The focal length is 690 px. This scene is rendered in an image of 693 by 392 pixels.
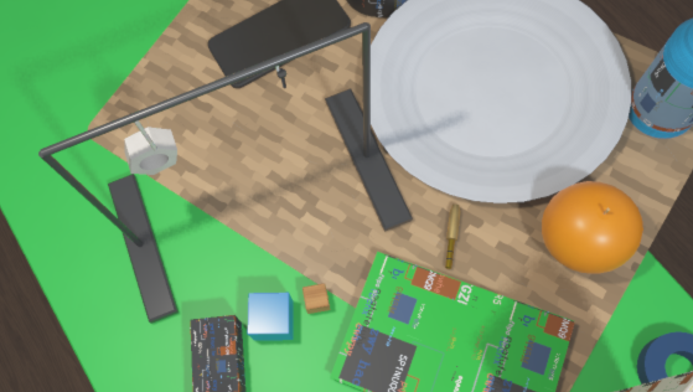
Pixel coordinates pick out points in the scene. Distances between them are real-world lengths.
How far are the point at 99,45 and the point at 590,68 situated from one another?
544 mm

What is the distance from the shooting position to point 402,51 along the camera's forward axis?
2.479ft

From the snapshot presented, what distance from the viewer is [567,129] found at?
0.721 m

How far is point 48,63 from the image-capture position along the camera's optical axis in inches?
30.80

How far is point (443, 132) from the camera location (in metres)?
0.728

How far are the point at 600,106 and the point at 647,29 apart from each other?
96.3cm

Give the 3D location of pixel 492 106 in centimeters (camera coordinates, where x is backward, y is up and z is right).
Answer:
(-73.7, 9.3, 15.1)

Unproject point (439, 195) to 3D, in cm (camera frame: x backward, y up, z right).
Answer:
(-70.8, 0.1, 9.3)

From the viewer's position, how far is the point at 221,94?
0.758 m

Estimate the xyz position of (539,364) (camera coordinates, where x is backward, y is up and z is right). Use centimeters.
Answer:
(-63.3, -15.0, 17.2)

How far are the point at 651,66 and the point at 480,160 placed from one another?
175 millimetres

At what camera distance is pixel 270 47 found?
2.518ft

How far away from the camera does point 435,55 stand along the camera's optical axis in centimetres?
76.1

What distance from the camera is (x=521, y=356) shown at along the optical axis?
0.636 metres

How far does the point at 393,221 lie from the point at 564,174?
17.1cm

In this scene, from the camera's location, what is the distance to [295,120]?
743 millimetres
